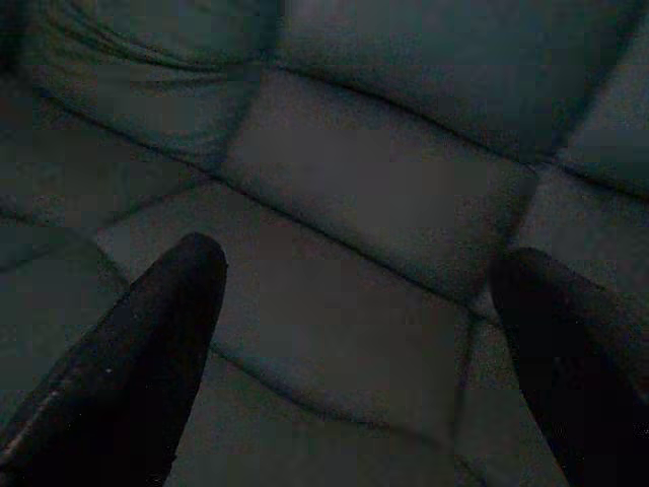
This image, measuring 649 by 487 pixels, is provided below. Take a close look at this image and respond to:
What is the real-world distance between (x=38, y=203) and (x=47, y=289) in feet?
0.570

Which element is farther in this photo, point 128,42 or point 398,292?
point 128,42

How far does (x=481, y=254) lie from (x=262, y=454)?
0.431 metres

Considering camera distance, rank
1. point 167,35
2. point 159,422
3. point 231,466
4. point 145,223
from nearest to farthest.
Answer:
1. point 159,422
2. point 231,466
3. point 145,223
4. point 167,35

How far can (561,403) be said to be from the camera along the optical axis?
0.241 feet

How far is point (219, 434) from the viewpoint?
406mm

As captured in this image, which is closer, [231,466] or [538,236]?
[231,466]

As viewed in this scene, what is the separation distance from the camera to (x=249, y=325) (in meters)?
0.510

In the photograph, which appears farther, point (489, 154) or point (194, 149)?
point (194, 149)

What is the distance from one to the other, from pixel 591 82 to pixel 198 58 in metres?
0.615

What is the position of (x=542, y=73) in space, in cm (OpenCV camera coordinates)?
(29.8, -22.6, 56.2)

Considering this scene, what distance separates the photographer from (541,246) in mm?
611

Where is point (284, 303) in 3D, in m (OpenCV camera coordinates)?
(-0.053, 0.086, 0.543)

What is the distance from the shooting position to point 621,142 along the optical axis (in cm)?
56.3

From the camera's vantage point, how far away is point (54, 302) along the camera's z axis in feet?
1.558

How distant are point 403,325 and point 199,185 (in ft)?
1.363

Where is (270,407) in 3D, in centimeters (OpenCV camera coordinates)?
(-5.9, 18.4, 44.8)

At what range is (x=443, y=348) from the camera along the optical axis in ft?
1.831

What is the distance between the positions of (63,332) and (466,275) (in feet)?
1.815

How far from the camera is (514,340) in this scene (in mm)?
90

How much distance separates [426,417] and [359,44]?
21.12 inches

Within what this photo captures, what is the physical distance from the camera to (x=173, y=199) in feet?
2.179

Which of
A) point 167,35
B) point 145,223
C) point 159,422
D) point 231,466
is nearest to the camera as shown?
point 159,422
